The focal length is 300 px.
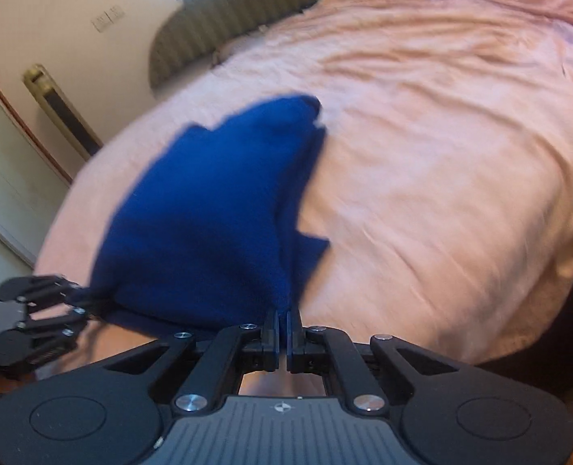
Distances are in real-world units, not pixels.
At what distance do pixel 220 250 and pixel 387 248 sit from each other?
0.105 meters

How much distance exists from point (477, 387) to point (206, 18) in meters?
1.799

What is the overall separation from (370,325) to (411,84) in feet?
0.876

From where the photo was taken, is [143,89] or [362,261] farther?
[143,89]

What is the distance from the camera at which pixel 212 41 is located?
4.565ft

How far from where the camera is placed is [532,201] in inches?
5.98

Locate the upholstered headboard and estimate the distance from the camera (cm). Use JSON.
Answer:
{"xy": [219, 16], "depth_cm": 132.4}

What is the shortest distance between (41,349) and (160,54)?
1.637 meters

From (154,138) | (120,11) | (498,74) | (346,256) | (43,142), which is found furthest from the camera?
(43,142)

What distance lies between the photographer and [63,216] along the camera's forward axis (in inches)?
21.13

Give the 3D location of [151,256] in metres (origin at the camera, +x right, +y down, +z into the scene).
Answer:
(-0.105, 0.018, 0.219)

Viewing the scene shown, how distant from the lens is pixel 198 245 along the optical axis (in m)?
0.205

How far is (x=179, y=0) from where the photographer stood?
1211mm

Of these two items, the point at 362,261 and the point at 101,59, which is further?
the point at 101,59

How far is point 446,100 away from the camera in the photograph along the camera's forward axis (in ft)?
0.795

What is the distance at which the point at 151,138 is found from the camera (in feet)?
1.874

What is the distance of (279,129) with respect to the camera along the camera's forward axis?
25.8 cm

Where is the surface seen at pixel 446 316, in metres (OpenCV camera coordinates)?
(0.087, 0.045, 0.143)
